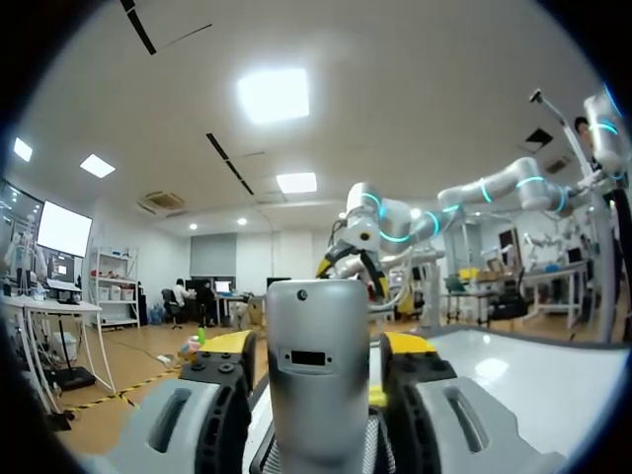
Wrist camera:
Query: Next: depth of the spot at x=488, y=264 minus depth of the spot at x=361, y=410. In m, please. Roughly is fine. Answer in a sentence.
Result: Depth-wise, the spot at x=488, y=264 exceeds the spot at x=361, y=410 by 3.2 m.
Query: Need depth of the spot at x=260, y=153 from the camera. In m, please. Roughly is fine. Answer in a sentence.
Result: The distance between the lens and the spot at x=260, y=153 is 2.5 m.
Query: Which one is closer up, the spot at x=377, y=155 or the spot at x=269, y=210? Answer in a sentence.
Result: The nearer to the camera, of the spot at x=377, y=155 and the spot at x=269, y=210, is the spot at x=377, y=155.
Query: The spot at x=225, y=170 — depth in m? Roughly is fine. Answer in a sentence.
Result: The spot at x=225, y=170 has a depth from the camera of 2.8 m.
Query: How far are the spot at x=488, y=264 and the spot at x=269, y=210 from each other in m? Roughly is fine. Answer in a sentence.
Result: The straight-line distance between the spot at x=488, y=264 and the spot at x=269, y=210 is 4.8 m.
